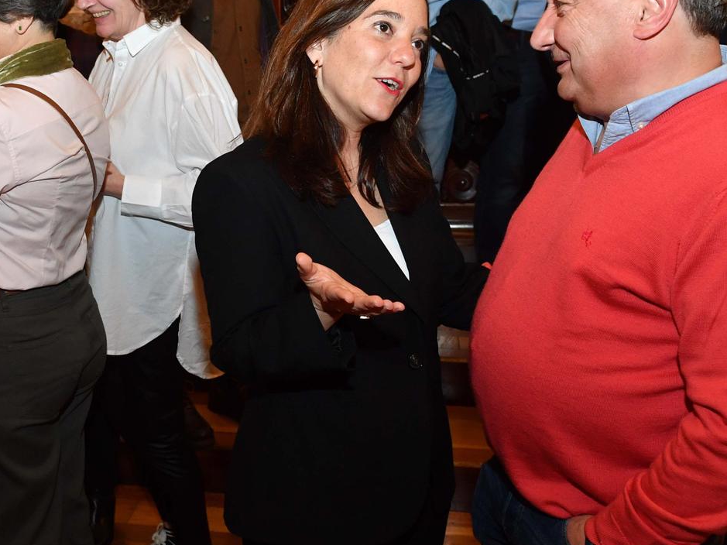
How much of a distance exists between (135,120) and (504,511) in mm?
1312

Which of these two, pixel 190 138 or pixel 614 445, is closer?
pixel 614 445

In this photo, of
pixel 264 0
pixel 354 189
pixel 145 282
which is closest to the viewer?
pixel 354 189

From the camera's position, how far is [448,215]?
5.06 metres

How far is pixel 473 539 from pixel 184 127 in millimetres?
1691

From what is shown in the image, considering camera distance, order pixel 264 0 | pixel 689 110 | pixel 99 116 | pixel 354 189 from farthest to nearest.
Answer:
1. pixel 264 0
2. pixel 99 116
3. pixel 354 189
4. pixel 689 110

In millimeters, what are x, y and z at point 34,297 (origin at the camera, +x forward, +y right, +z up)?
(2065, -661, -52)

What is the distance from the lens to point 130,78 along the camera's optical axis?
256 centimetres

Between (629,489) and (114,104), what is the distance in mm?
1635

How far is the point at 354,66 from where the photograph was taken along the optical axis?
1.69m

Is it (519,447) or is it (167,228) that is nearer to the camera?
(519,447)

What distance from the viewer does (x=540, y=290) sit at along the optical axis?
5.18ft

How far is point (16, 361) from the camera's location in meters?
2.05

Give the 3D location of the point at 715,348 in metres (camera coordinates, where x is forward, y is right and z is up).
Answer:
(1.39, 0.43, -0.09)

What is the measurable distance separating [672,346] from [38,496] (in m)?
1.33

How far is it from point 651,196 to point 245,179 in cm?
58

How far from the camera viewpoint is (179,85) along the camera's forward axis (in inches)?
98.7

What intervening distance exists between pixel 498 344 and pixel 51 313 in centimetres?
94

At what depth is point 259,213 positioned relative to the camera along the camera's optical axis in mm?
1612

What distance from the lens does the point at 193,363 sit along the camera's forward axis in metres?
2.67

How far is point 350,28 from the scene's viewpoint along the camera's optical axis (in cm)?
170

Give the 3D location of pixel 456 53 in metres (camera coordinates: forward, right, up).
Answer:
(3.40, 0.29, 0.69)

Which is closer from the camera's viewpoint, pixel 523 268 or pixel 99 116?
pixel 523 268
